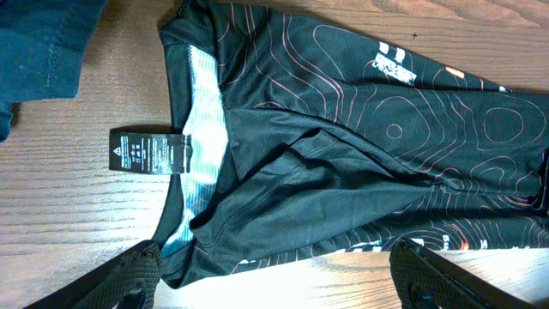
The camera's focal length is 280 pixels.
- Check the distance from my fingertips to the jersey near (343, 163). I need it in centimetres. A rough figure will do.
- Around 17 centimetres
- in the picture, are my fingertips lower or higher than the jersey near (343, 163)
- Lower
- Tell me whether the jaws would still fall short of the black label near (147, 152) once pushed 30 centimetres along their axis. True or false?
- False
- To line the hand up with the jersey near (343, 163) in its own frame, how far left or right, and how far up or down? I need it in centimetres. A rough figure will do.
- 6 centimetres to the right and 4 centimetres down
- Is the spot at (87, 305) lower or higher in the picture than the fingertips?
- Lower
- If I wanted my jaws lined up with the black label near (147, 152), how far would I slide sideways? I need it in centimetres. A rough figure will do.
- 9 centimetres to the left
